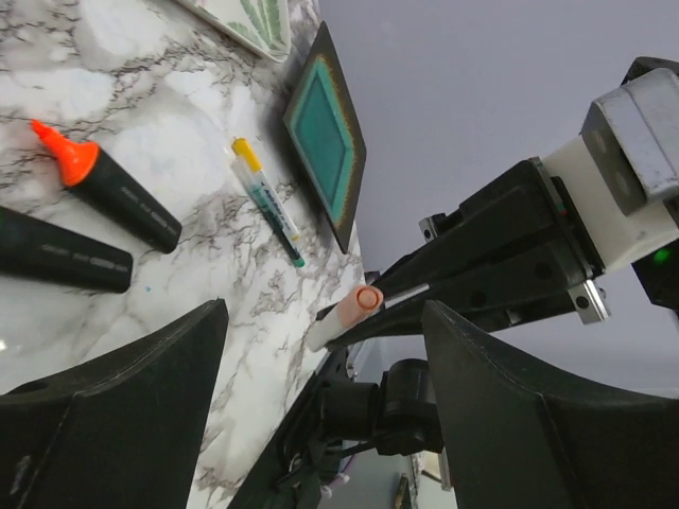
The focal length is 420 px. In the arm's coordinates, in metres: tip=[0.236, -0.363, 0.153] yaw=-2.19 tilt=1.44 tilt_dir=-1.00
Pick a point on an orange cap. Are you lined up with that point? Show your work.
Orange cap: pixel (76, 158)
Spot straight below the gripper: (54, 329)
Offset right in the image ~ -0.018 m (measured parallel to the ground, though from here the point appears right of the landing spot)
Offset up in the image ~ 0.078 m
Image right, in the arm's axes = (cos(yaw), sin(yaw)) = (cos(-2.19), sin(-2.19)) = (-0.580, -0.814)
Image up, in the arm's axes = (-sin(yaw), cos(yaw)) = (0.814, -0.580)
Move = offset right * image right + offset up * image up = -0.018 * (-0.580, -0.814) + 0.078 * (0.814, -0.580) = (0.074, -0.031) m
Goal = tip + move = (0.236, -0.363) + (0.074, -0.031) = (0.310, -0.394) m
Length of the move = sqrt(0.074**2 + (-0.031)**2) = 0.080 m
Lined up (within 0.02 m)? 0.080 >= 0.02, so no
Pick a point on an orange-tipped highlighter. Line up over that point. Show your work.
Orange-tipped highlighter: pixel (90, 174)
Spot straight below the gripper: (54, 329)
Offset right in the image ~ -0.010 m (measured parallel to the ground, though from here the point appears right of the landing spot)
Offset up in the image ~ 0.073 m
Image right, in the arm's axes = (cos(yaw), sin(yaw)) = (cos(-2.19), sin(-2.19)) = (-0.580, -0.814)
Image up, in the arm's axes = (-sin(yaw), cos(yaw)) = (0.814, -0.580)
Move = offset right * image right + offset up * image up = -0.010 * (-0.580, -0.814) + 0.073 * (0.814, -0.580) = (0.065, -0.034) m
Goal = tip + move = (0.236, -0.363) + (0.065, -0.034) = (0.301, -0.397) m
Length of the move = sqrt(0.065**2 + (-0.034)**2) = 0.073 m
Lined up to begin with (within 0.02 m)? 0.073 >= 0.02, so no
